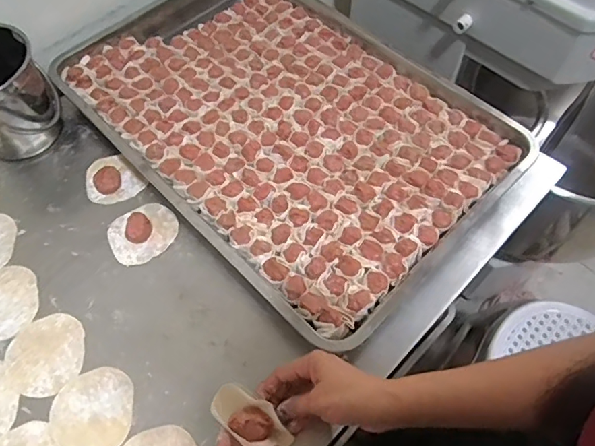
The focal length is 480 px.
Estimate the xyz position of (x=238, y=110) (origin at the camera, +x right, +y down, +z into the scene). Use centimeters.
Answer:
(-8.1, -15.5, 65.7)

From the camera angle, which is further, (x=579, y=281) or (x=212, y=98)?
(x=579, y=281)

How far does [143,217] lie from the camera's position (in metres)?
0.594

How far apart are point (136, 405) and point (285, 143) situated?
1.159 feet

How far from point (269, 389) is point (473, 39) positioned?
692mm

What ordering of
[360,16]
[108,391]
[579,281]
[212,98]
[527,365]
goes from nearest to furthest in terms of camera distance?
[527,365] < [108,391] < [212,98] < [360,16] < [579,281]

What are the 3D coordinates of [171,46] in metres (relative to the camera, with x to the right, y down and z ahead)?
(-0.192, -0.269, 0.719)

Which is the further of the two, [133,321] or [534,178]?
[534,178]

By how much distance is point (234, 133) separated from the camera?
0.636 meters

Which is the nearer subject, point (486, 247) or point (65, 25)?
point (486, 247)

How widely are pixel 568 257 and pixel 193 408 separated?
1.060 meters

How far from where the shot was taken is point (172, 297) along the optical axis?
556mm

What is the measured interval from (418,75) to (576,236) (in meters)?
0.780

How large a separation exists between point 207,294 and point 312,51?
39.3cm

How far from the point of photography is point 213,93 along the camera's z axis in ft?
2.205

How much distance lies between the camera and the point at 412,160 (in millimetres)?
612

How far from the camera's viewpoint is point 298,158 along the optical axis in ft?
2.023

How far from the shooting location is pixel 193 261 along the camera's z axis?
0.581 m

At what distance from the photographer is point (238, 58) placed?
70.3 centimetres

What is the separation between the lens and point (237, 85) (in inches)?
26.69

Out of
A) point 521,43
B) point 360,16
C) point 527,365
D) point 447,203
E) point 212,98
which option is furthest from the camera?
point 360,16

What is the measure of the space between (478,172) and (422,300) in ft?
0.608

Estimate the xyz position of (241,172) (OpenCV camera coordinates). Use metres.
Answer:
(-0.071, -0.064, 0.604)
